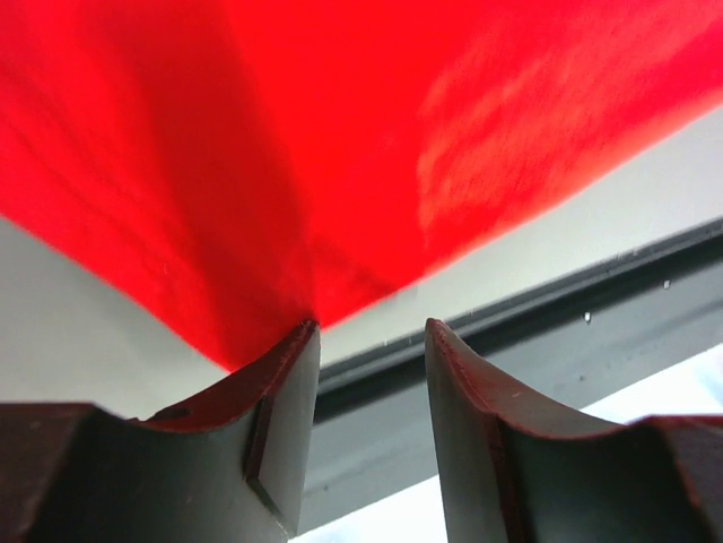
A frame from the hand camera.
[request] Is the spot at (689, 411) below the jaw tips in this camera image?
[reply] yes
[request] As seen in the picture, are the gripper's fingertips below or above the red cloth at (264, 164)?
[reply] below
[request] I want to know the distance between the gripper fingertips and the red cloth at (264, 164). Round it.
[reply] 7 cm
